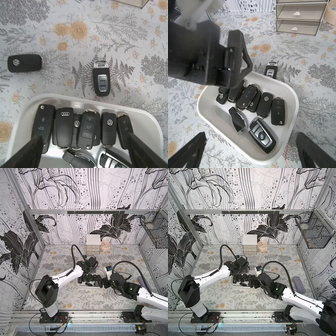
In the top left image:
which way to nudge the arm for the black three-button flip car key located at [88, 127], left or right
right
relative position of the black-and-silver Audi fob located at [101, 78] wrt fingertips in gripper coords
0.042 m to the right, 0.004 m up and 0.133 m forward
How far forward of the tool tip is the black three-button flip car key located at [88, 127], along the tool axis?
0.073 m
